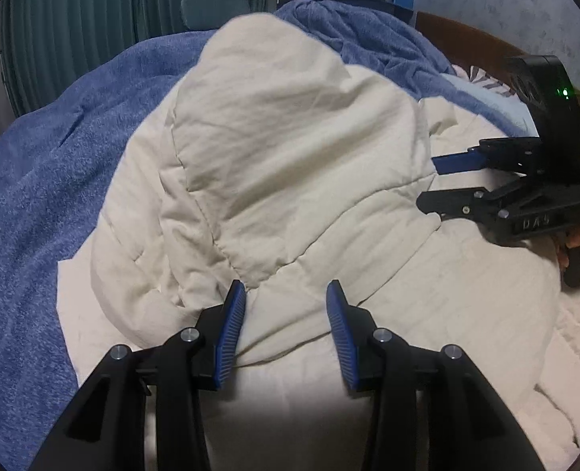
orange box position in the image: No orange box in this image
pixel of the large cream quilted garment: <289, 160>
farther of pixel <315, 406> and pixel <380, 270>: Pixel <380, 270>
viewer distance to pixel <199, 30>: 75.2 centimeters
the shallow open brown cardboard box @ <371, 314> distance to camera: Not in frame
